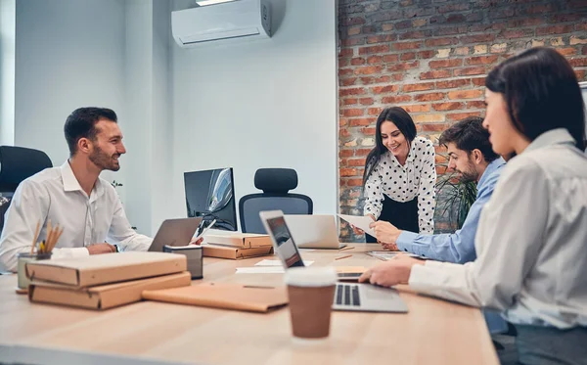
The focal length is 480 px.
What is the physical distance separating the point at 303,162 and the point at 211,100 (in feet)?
3.42

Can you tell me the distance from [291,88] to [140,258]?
3.09 meters

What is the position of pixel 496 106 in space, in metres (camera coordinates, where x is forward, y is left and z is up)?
(1.12, -0.47, 0.18)

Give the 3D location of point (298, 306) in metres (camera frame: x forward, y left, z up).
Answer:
(0.76, -0.01, -0.19)

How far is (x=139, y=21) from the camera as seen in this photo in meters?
4.23

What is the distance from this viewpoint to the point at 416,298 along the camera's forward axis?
3.72ft

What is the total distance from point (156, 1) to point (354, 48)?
1.79 meters

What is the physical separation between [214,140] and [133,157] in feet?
2.35

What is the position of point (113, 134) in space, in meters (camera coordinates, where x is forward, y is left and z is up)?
(2.27, 0.84, 0.22)

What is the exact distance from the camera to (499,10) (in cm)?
365

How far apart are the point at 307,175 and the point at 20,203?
8.15ft

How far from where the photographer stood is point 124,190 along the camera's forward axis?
4238 millimetres

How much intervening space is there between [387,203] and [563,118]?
2012 millimetres

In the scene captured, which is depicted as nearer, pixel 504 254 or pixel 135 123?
pixel 504 254

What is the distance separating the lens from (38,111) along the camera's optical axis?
3.39 meters

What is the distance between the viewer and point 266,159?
4.16 meters

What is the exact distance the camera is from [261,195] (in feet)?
10.00

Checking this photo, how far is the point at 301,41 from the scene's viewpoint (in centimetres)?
402

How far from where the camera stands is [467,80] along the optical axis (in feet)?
12.1

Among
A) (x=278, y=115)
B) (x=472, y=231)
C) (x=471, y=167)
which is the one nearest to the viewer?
(x=472, y=231)

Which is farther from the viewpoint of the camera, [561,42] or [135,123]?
[135,123]

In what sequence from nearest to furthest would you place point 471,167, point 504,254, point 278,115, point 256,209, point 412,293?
point 504,254 → point 412,293 → point 471,167 → point 256,209 → point 278,115

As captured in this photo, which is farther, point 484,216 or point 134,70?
point 134,70
